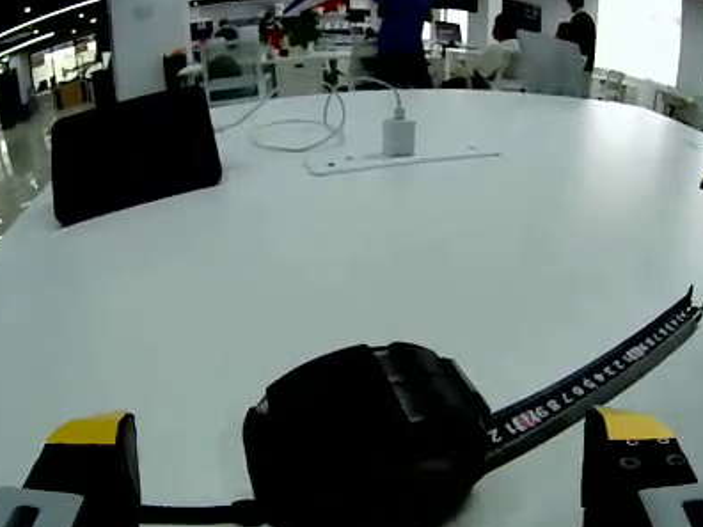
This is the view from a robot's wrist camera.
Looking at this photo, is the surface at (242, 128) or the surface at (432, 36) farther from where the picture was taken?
surface at (432, 36)
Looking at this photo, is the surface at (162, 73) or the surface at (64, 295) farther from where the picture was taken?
surface at (162, 73)
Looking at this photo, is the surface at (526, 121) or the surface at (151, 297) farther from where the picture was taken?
surface at (526, 121)
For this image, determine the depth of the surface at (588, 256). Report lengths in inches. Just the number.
11
